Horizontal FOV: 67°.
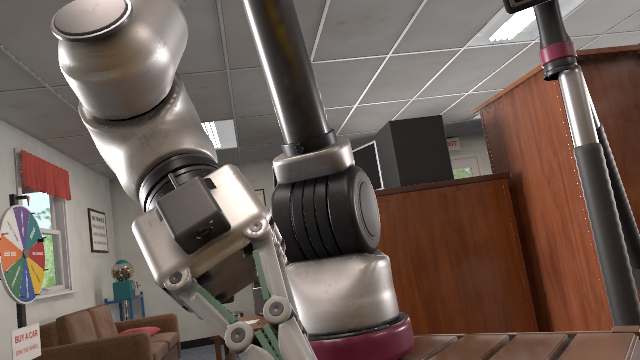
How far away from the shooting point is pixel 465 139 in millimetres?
7298

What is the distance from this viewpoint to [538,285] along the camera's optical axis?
1.857 meters

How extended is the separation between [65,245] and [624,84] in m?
4.743

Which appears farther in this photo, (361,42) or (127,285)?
(127,285)

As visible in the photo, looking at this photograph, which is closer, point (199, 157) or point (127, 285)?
point (199, 157)

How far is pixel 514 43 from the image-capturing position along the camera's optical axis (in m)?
3.802

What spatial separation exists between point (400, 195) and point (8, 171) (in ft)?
10.916

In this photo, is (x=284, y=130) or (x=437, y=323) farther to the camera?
(x=437, y=323)

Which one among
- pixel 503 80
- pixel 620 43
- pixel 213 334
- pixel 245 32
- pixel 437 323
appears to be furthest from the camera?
pixel 503 80

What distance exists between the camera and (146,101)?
1.143ft

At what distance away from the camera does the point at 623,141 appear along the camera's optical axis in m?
1.587

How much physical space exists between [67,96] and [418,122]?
8.980ft

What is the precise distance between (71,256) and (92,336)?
1056 millimetres

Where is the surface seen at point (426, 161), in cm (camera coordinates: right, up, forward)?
(40.5, 7.0, 185.7)

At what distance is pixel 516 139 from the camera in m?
1.874

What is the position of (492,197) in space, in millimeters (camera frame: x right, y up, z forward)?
(651, -66, 1843)

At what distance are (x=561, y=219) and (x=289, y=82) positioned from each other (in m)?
1.375

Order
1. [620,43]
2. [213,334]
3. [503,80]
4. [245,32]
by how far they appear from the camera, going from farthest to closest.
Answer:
[503,80]
[620,43]
[213,334]
[245,32]

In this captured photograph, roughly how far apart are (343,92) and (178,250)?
4.170 meters

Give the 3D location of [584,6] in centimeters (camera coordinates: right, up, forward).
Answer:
(179.9, 118.0, 332.0)

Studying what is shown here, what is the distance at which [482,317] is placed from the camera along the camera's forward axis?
5.788 feet

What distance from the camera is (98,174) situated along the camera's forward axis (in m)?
6.080

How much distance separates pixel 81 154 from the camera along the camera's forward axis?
5083mm
